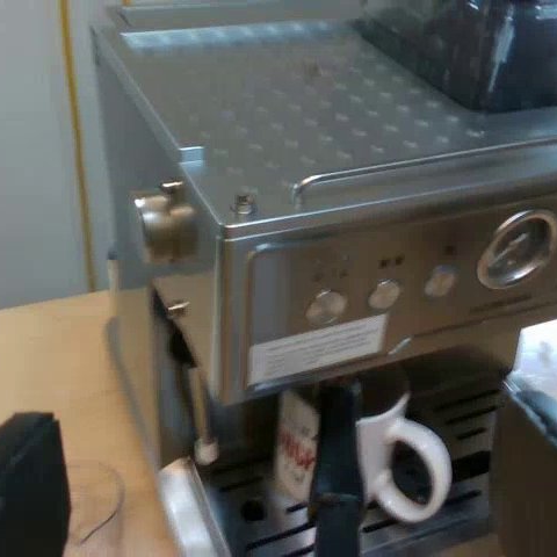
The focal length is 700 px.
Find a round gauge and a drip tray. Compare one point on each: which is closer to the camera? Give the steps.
Round gauge: at (521, 248), depth ≈ 34.5 cm
Drip tray: at (261, 522), depth ≈ 46.7 cm
Comparison: 34.5 < 46.7
Closer: round gauge
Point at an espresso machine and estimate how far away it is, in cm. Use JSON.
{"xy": [369, 186], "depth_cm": 29.3}
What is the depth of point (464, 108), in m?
0.37
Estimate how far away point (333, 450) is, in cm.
34.2
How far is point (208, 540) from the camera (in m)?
0.46
